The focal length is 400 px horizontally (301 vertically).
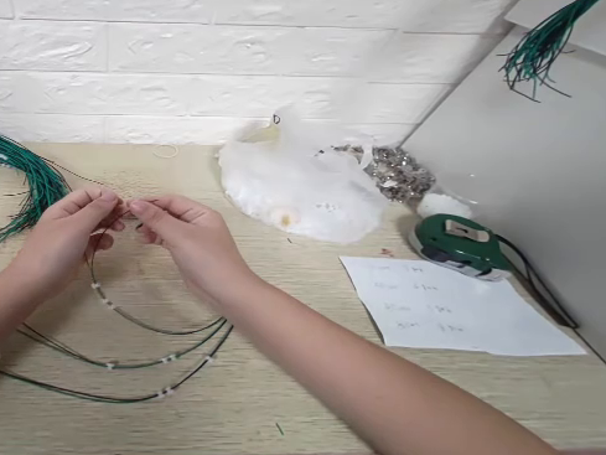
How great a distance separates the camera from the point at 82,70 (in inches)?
13.90

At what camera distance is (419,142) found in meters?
0.617

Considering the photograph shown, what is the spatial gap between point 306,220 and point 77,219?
260mm

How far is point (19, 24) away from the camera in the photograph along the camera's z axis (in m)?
0.279

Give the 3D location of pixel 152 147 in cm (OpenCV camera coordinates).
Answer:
(-18.0, -13.2, 49.1)

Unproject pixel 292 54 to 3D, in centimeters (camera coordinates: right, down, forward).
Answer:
(0.0, -24.7, 43.4)

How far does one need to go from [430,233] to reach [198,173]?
24.2 centimetres

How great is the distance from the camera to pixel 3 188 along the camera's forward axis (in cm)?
35.8

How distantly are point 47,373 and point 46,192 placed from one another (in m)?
0.210

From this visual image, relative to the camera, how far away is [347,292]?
0.428m

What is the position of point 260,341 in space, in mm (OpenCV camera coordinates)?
(-31, 102, 309)

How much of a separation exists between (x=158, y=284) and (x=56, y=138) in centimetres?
28.8

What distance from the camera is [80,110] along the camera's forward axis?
40.3cm

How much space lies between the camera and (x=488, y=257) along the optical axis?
1.591 ft

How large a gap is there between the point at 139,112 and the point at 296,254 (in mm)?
276

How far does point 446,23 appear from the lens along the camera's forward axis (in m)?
0.462

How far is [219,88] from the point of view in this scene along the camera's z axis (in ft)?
1.461

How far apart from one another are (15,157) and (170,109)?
0.205 meters

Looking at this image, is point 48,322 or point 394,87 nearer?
point 48,322
